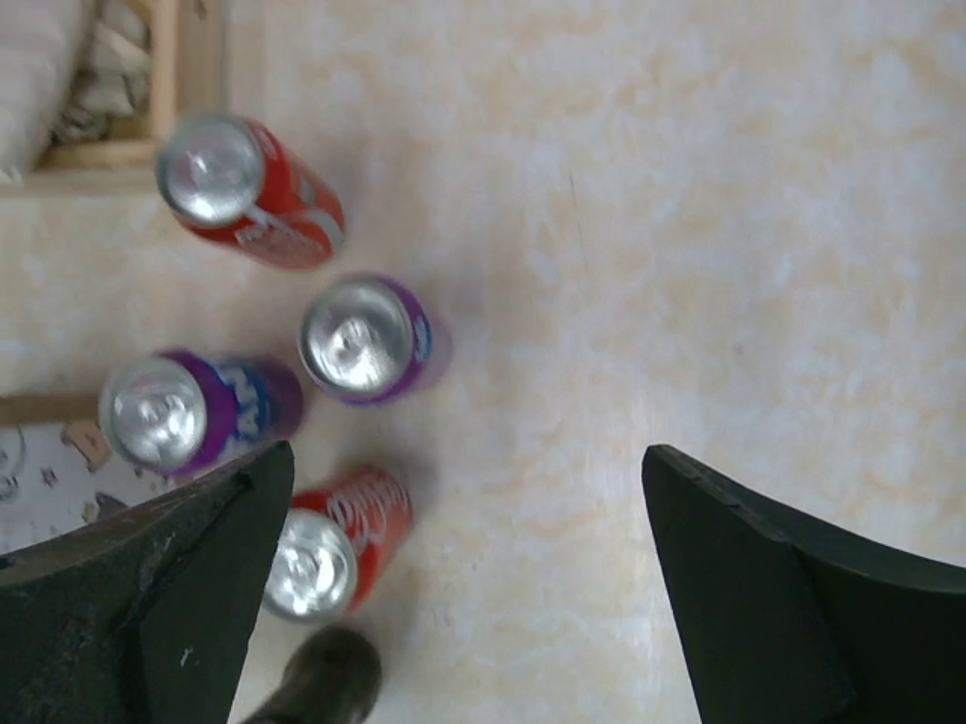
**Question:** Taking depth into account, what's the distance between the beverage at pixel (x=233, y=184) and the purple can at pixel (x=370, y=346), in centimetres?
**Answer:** Approximately 10.0 cm.

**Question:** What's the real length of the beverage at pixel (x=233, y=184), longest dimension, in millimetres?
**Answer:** It's 114 mm long.

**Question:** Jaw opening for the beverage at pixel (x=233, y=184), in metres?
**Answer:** That'd be about 0.059 m.

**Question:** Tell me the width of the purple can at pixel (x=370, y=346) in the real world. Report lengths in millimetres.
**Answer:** 63 mm wide.

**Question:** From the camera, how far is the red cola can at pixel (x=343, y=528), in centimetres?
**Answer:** Its depth is about 27.6 cm.

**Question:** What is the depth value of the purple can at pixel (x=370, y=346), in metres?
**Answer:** Depth: 0.273 m.

